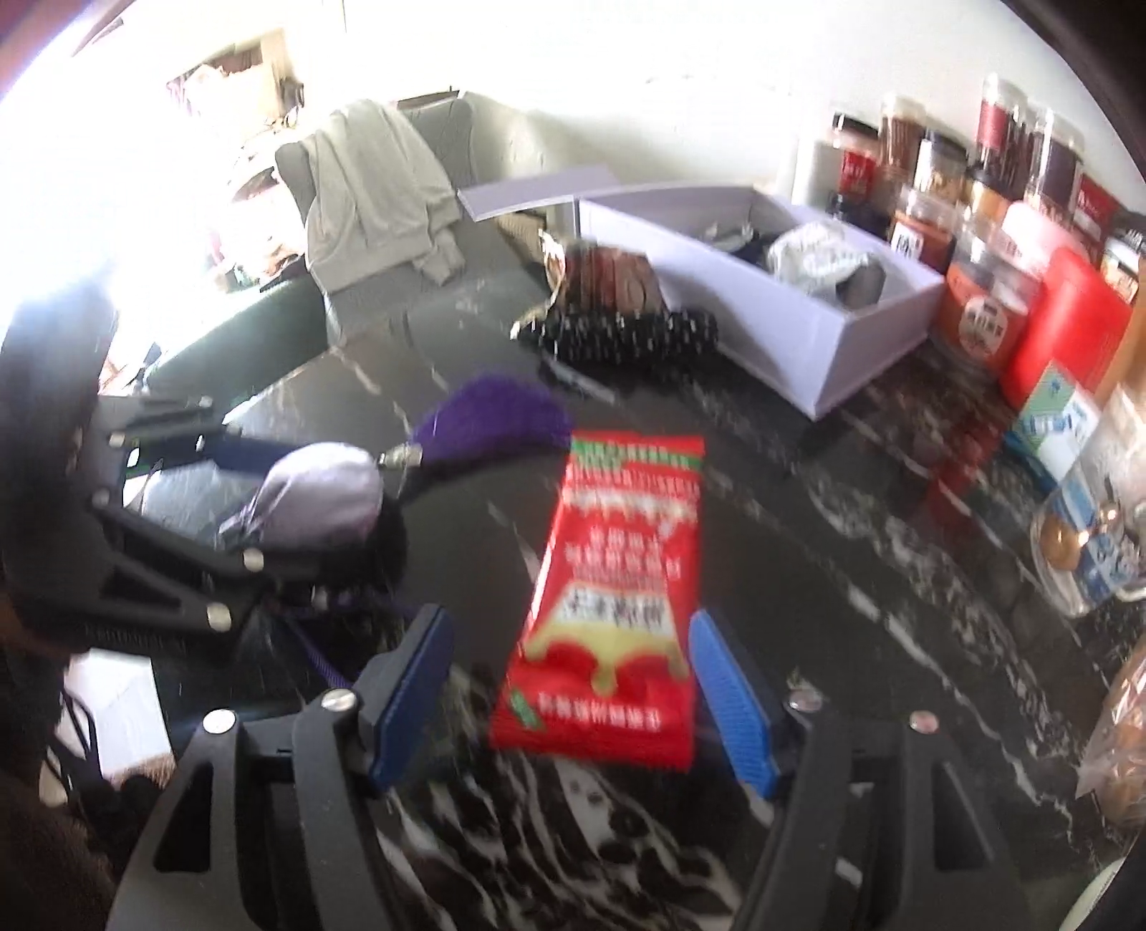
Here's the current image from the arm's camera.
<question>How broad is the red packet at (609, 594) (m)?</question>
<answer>roughly 0.055 m</answer>
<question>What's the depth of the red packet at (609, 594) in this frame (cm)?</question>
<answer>roughly 14.1 cm</answer>
